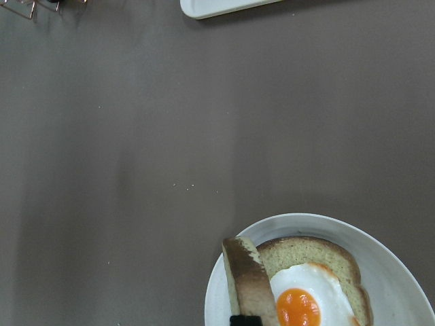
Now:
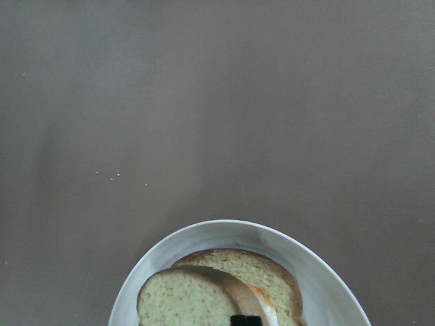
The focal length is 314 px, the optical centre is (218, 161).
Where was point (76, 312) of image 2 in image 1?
[172, 297]
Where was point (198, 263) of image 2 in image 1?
[269, 250]
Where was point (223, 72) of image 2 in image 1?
[270, 89]
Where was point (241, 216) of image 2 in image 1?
[300, 209]
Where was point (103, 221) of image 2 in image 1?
[184, 223]
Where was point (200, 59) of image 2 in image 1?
[249, 80]
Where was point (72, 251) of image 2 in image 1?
[162, 249]
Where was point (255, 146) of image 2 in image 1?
[306, 149]
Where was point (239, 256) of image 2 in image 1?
[303, 241]
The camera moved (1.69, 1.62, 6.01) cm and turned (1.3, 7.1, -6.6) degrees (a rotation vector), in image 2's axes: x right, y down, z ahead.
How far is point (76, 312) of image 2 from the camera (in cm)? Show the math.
In image 1: (172, 297)
Lens distortion: small
Corrected for the turn = (172, 297) rotated by (-1.3, -7.1, 6.6) degrees = (114, 301)
Parallax in x = 114 - 76 = 38 px
Pixels from centre = 114 - 218 = -104 px
Depth = (focal length · move right - pixels from centre · move ahead) / parallax = (314 · 1.69 - (-104) · 6.01) / 38 = (530.66 - (-625.04)) / 38 = 1155.7 / 38 = 30.4 cm
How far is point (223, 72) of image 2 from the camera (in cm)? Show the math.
In image 1: (270, 89)
Lens distortion: small
Corrected for the turn = (270, 89) rotated by (-1.3, -7.1, 6.6) degrees = (238, 102)
Parallax in y = 102 - 72 = 30 px
Pixels from centre = 102 - 161 = -59 px
Depth = (focal length · move down - pixels from centre · move ahead) / parallax = (314 · 1.62 - (-59) · 6.01) / 30 = (508.68 - (-354.59)) / 30 = 863.27 / 30 = 28.8 cm
